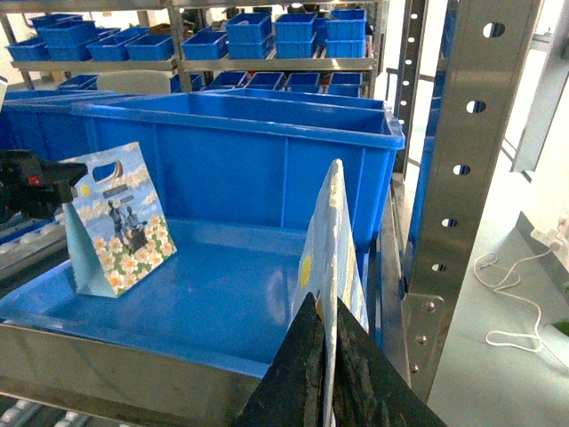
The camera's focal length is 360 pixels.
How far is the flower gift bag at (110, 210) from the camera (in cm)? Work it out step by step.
Actual size ≈ 15.2 cm
Edges: (95, 153), (130, 286)
Apparent size = √((130 - 95)² + (286 - 153)²) = 138 px
Depth = focal length · actual size / apparent size = 360 · 15.2 / 138 = 39.7 cm
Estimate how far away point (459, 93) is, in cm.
26.0
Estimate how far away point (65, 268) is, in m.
0.401
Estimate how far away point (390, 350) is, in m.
0.305
